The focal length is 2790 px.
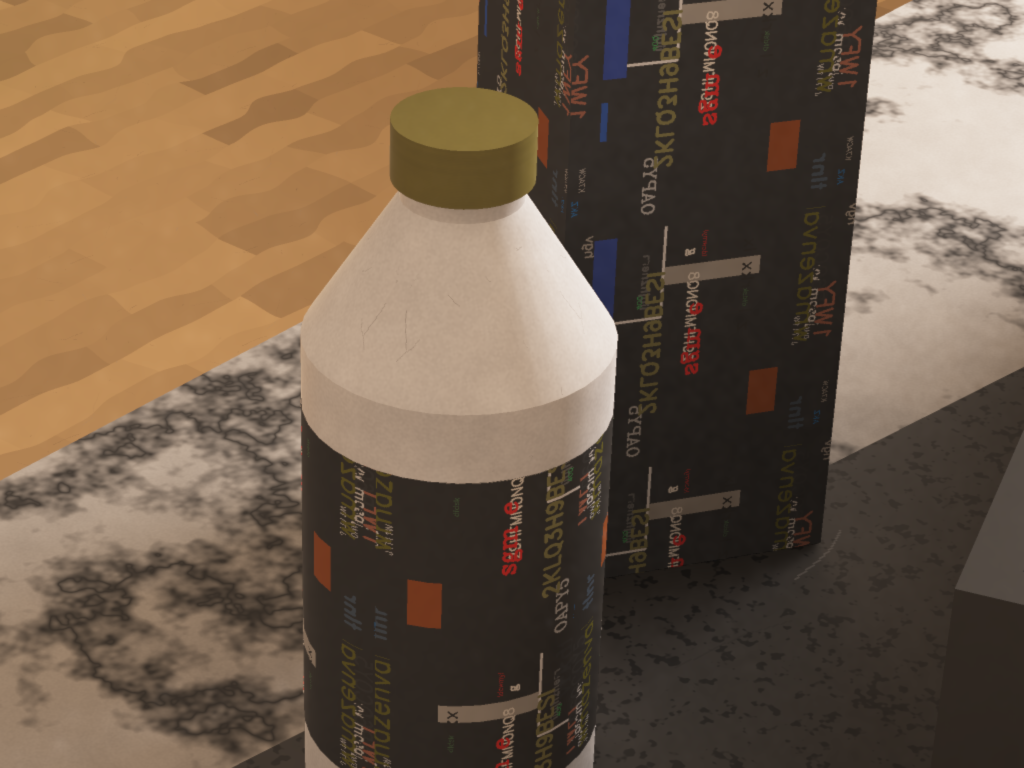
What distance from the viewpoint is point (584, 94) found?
2.092 ft

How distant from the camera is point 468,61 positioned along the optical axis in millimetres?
2914

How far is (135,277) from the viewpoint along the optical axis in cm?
249.2

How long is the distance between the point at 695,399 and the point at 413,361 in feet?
0.477

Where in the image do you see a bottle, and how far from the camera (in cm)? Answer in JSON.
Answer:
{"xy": [455, 464], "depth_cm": 56.7}

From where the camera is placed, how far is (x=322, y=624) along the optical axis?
1.988 feet

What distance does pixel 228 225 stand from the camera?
2583 mm

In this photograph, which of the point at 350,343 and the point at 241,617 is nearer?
the point at 350,343

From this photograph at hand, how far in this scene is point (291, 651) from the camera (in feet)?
2.238

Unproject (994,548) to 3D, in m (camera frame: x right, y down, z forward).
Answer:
(0.089, 0.030, 0.515)

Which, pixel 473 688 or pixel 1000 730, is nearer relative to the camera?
pixel 1000 730

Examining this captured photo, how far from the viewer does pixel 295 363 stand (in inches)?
31.53

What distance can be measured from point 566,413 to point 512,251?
35 mm

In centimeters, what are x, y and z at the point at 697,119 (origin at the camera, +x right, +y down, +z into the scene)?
(4.3, -6.2, 65.1)

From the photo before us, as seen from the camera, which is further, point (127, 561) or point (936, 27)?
point (936, 27)

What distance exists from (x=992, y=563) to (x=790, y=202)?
17.9 cm

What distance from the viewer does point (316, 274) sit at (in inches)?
98.71

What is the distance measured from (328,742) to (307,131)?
2.170 m
